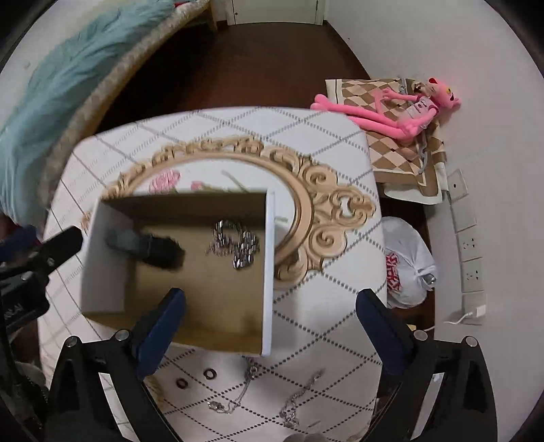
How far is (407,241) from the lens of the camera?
52.1cm

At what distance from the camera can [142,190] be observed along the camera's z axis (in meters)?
0.239

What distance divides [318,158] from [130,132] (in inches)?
12.46

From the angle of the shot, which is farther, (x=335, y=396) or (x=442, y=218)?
(x=442, y=218)

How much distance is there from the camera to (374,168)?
0.504 metres

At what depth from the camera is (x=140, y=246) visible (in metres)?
0.167

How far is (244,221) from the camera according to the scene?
212 millimetres

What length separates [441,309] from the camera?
47.5cm

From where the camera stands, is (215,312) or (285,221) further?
(285,221)

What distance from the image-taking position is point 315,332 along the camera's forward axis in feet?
0.624

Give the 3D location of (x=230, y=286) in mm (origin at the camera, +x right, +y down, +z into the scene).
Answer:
(-41, 55, 204)

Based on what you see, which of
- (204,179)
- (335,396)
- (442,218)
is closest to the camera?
(335,396)

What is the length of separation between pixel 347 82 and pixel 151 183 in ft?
2.486

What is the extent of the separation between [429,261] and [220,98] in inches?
43.70

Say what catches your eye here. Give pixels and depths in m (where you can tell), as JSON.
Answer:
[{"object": "silver chain", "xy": [238, 247]}, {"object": "white tablecloth", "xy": [333, 306], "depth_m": 0.197}, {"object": "pink plush", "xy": [391, 109], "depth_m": 0.560}]

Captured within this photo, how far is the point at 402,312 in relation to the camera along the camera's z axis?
567 mm

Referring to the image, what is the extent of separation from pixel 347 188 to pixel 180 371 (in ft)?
0.932

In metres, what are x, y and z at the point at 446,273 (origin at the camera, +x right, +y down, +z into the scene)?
(0.554, 0.132, 0.475)
